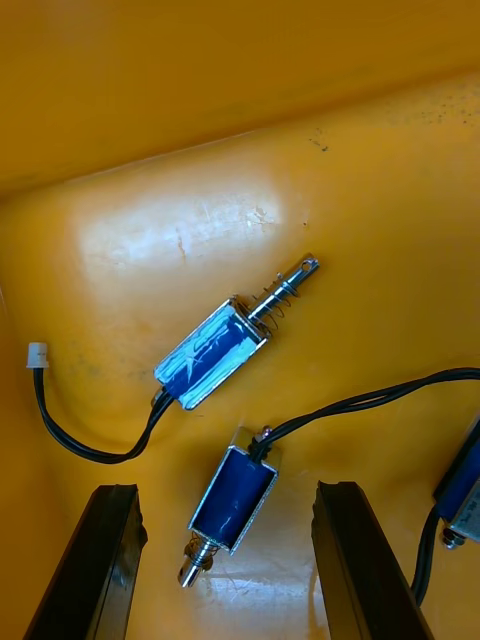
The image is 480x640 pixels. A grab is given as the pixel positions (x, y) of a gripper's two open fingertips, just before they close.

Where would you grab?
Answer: [[174, 465], [286, 528]]

